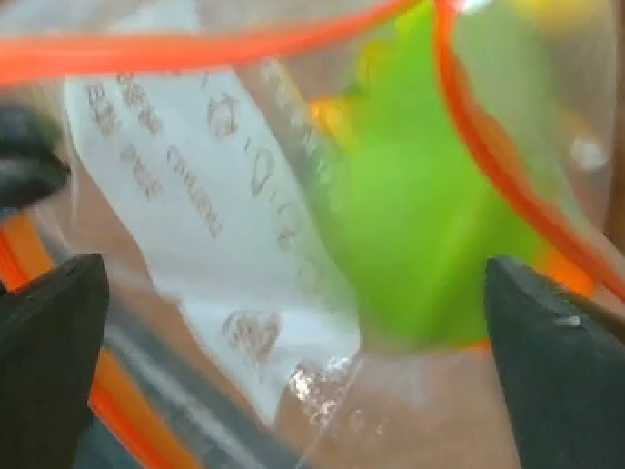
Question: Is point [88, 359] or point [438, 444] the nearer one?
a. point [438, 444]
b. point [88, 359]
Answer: b

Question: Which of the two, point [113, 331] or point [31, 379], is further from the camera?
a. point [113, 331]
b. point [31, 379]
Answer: a

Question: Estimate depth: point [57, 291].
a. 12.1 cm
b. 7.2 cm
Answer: a

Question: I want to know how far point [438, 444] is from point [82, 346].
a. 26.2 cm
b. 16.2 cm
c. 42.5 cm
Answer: a

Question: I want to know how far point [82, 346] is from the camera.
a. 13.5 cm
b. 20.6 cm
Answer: a

